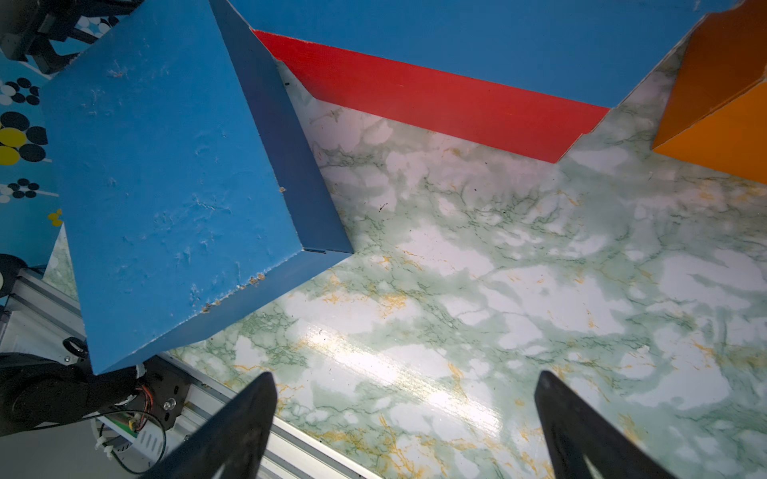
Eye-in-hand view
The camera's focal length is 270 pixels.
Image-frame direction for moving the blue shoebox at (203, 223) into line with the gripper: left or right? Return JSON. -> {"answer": "right"}
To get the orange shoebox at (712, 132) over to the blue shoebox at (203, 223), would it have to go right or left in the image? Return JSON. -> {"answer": "left"}
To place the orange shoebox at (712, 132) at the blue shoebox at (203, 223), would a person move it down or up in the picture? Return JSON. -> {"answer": "down"}
